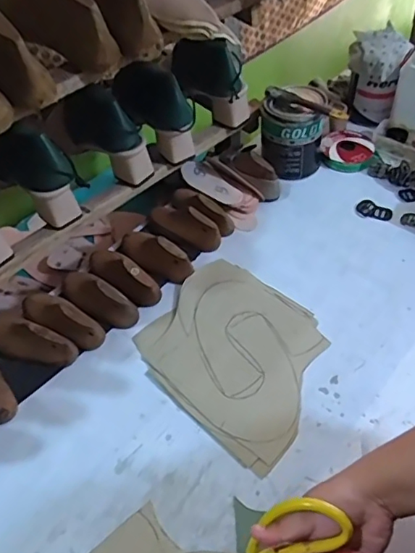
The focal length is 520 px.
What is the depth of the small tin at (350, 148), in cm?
96.4
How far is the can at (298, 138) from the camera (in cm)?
91.1
